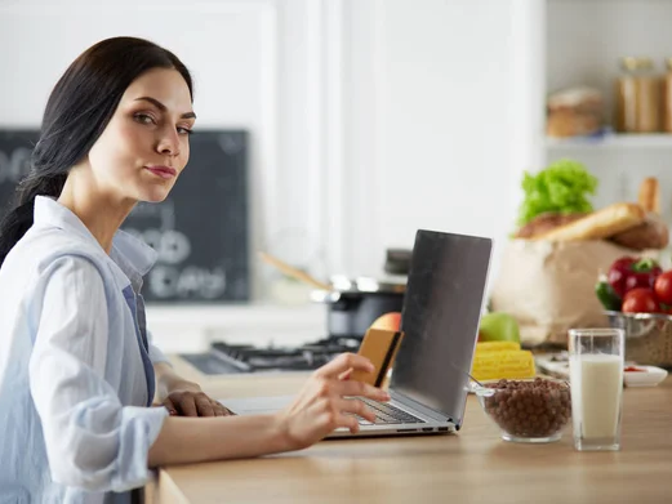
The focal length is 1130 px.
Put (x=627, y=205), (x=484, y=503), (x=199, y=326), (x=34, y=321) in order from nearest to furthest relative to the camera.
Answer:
(x=484, y=503) < (x=34, y=321) < (x=627, y=205) < (x=199, y=326)

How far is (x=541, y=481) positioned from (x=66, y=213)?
2.29 feet

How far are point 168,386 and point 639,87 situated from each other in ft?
9.74

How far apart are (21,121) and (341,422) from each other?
11.2ft

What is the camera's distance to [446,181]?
4485mm

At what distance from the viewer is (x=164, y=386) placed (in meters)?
1.75

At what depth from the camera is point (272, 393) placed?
6.10ft

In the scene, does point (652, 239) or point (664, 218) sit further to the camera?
point (664, 218)

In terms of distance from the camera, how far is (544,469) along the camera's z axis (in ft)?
4.01

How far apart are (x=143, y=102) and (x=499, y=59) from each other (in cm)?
319

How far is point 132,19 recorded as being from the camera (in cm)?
444

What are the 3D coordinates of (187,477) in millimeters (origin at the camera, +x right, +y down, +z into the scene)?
(-157, 238, 1193)

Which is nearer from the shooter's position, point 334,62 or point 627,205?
point 627,205

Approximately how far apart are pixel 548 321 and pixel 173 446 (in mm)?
1273

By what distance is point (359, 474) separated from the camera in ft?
3.97

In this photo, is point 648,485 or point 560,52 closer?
point 648,485

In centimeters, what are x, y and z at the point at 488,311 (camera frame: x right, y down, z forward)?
(35, 14, 262)

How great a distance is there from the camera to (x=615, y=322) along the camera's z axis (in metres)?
2.06

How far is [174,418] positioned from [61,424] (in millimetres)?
138

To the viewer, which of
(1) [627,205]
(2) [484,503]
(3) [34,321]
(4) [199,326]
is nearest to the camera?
(2) [484,503]

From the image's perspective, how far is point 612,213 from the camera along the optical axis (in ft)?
7.70

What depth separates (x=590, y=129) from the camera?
4.17 meters

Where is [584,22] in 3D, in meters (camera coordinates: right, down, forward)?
(0.96, -0.89, 4.39)
